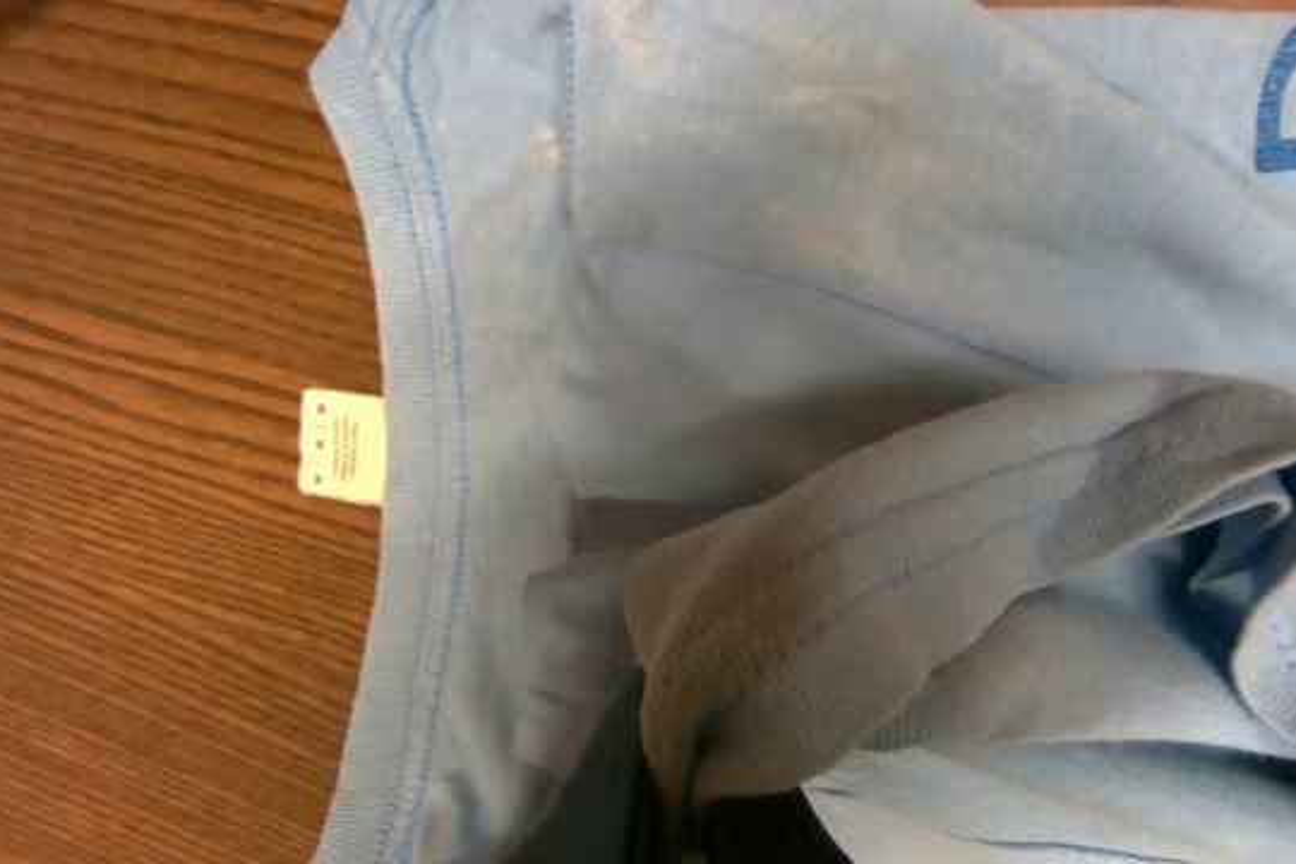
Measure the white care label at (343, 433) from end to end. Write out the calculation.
Physical size: about 2.6 cm
Edges: (341, 499), (345, 391)
Size in pixels = sqrt((345 - 341)^2 + (499 - 391)^2) = 108 px
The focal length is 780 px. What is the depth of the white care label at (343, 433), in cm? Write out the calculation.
Distance = focal length * physical size / size in pixels = 780 * 2.6 / 108 = 18.8 cm
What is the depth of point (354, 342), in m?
0.182
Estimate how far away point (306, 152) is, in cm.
17.7
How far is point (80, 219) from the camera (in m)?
0.190
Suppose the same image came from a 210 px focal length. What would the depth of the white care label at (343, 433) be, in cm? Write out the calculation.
Distance = focal length * physical size / size in pixels = 210 * 2.6 / 108 = 5.1 cm
